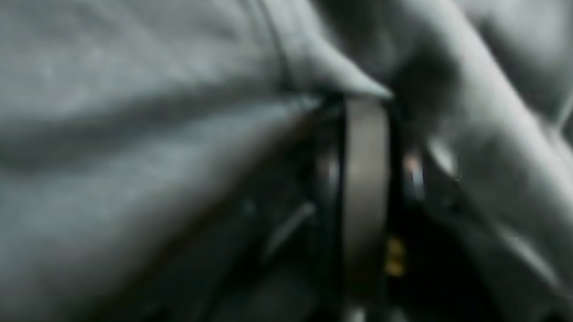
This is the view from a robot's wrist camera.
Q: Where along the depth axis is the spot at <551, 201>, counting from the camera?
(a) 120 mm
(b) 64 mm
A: a
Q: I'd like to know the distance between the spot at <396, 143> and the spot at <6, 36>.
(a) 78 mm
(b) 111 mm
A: a
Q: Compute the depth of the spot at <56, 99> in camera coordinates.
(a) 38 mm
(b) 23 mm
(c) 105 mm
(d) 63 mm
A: c
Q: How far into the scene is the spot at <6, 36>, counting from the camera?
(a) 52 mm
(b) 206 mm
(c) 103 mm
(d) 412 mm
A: c
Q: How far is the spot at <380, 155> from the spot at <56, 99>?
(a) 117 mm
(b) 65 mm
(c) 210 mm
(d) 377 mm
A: b
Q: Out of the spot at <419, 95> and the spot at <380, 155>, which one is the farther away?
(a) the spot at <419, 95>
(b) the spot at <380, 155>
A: a
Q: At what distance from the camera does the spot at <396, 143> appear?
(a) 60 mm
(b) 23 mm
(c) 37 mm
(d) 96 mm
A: d
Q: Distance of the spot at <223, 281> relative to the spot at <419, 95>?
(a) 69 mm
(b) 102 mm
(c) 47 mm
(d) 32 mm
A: a
